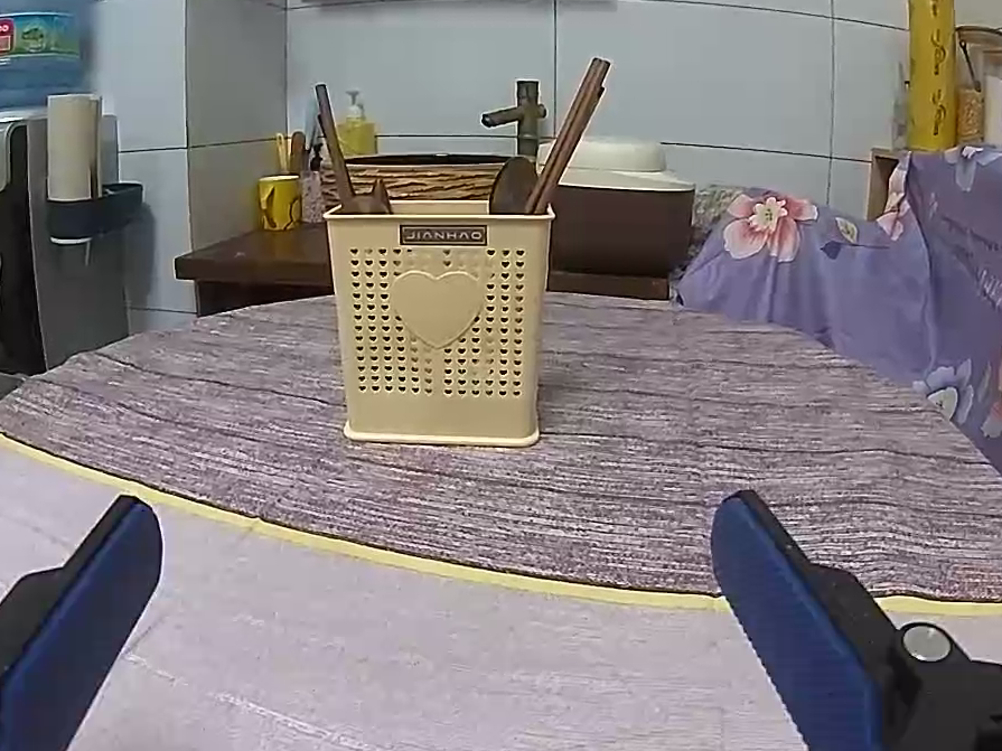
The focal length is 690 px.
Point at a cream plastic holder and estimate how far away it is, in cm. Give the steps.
Location: (437, 284)
Endpoints: (337, 317), (540, 326)
Size in the image = sqrt((540 - 337)^2 + (326 - 317)^2) = 203 px
Real size ≈ 13.1 cm
Depth = focal length * real size / size in the image = 690 * 13.1 / 203 = 44.5 cm
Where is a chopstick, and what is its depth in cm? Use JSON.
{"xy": [587, 97], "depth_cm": 44.7}
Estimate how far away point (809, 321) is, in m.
0.847
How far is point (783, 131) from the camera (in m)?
1.276
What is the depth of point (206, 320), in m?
0.735
